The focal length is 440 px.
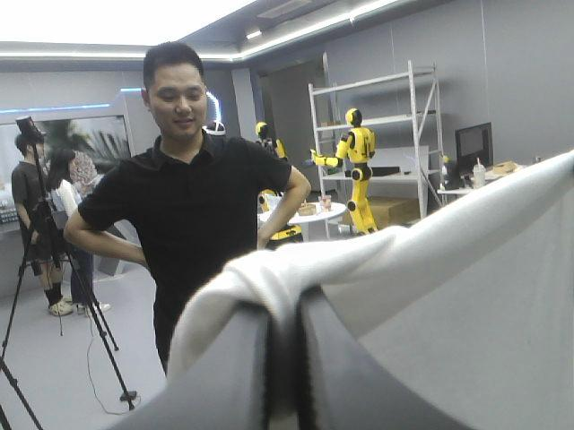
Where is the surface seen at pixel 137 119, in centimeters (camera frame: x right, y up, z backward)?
(-155.3, 78.7, -475.3)

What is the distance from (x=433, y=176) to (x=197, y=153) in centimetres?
362.2

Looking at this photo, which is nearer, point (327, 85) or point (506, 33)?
point (506, 33)

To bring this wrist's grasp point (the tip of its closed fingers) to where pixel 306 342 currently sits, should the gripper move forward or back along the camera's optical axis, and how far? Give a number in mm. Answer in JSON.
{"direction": "back", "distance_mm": 33}

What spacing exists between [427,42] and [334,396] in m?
4.71

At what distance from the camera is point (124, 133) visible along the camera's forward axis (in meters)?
4.70

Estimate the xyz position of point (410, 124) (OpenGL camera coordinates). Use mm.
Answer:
(1278, 697, -4477)

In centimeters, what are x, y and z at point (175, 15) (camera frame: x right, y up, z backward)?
(-94.5, 155.9, -391.5)

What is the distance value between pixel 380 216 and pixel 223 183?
352.0cm

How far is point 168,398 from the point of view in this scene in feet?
0.22

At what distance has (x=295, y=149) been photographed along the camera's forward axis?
542.1 centimetres

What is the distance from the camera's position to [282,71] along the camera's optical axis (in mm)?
5376

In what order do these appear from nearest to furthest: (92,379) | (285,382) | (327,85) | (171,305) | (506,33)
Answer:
(285,382)
(171,305)
(92,379)
(506,33)
(327,85)

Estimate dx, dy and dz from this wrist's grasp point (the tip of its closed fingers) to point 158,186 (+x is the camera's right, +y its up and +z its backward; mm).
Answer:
(-331, 48, -1052)

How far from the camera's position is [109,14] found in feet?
12.15

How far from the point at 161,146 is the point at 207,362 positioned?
117.7 cm

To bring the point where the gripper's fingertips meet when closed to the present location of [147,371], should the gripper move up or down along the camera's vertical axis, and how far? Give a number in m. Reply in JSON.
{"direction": "down", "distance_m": 1.184}

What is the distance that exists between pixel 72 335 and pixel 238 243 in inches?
122.24

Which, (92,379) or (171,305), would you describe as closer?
(171,305)

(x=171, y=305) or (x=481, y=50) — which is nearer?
(x=171, y=305)

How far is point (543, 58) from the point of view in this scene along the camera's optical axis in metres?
3.70

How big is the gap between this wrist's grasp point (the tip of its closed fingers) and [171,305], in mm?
1271

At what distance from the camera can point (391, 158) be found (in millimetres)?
4489

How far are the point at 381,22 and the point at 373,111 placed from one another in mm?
890

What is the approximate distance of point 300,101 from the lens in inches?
207.08

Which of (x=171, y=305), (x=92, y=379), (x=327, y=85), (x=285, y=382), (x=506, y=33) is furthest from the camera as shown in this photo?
(x=327, y=85)

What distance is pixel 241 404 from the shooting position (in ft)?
0.21
